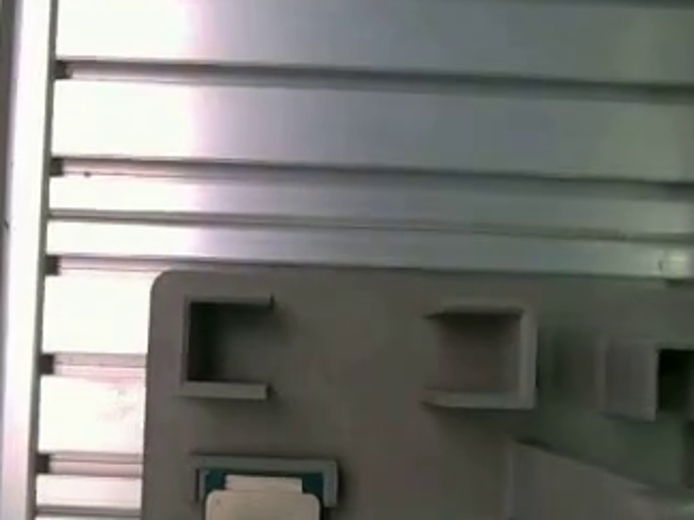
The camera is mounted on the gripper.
> How far is pixel (35, 499) from me, looking through this camera?
1. 17 centimeters
2. 32 centimeters
3. 9 centimeters
2. 32 centimeters
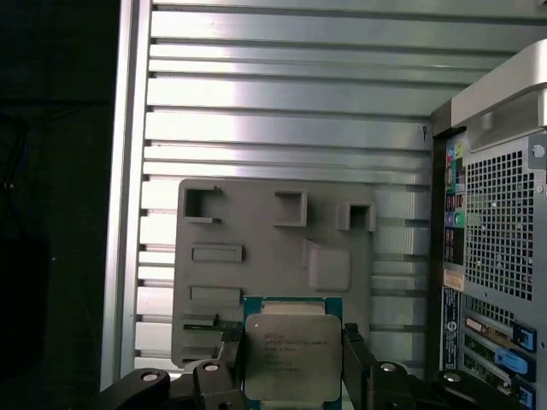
> How far is pixel (433, 258) from me, looking through this camera?
1. 73 centimeters
2. 26 centimeters
3. 37 centimeters
4. 52 centimeters
3. 37 centimeters
